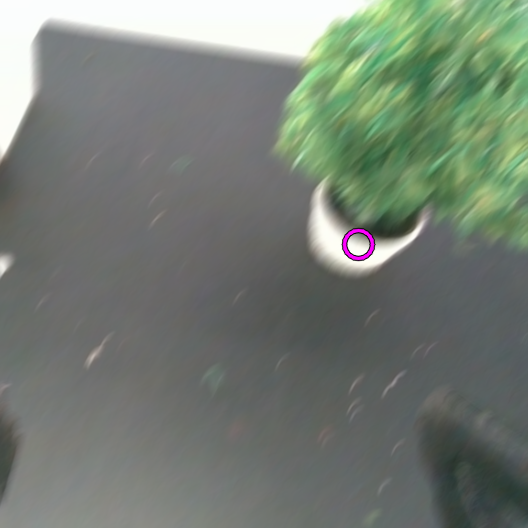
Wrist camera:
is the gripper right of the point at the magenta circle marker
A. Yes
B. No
B
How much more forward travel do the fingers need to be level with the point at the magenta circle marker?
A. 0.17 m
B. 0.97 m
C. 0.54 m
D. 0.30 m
D
